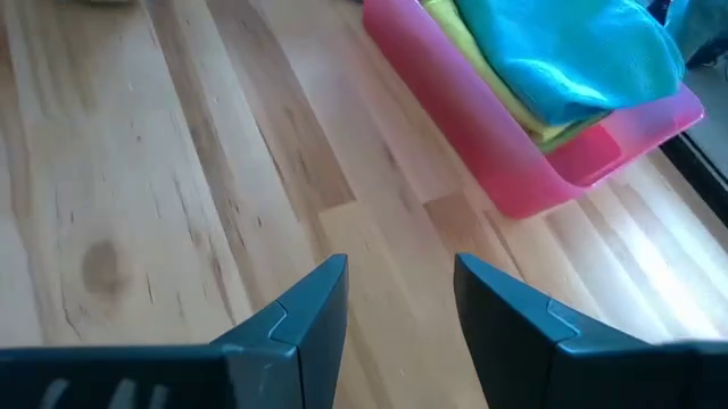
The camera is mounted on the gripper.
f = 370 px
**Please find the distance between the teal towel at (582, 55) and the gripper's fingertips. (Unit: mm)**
It measures 272 millimeters.

